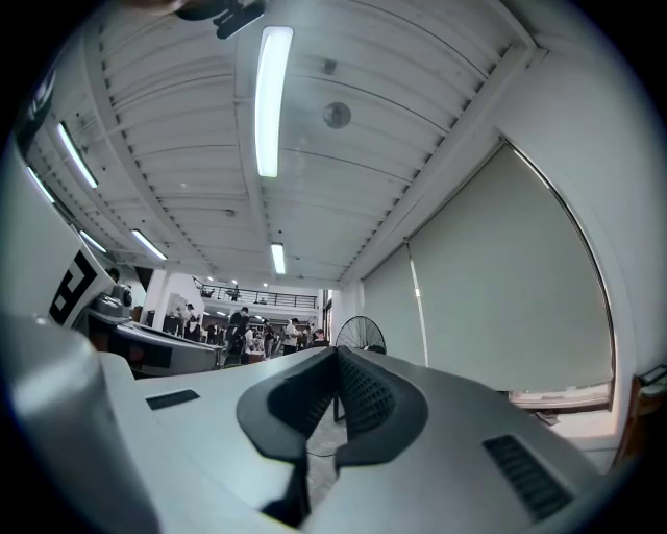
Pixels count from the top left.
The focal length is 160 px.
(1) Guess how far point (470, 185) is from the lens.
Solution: 4.5 feet
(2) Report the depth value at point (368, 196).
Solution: 7.4 feet
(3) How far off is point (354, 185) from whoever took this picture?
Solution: 6.8 feet
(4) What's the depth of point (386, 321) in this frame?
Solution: 9.4 feet
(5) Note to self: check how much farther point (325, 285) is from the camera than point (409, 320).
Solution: 8.8 feet
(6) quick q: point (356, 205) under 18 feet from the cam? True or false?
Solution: true
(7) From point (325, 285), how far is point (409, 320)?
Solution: 10.0 feet
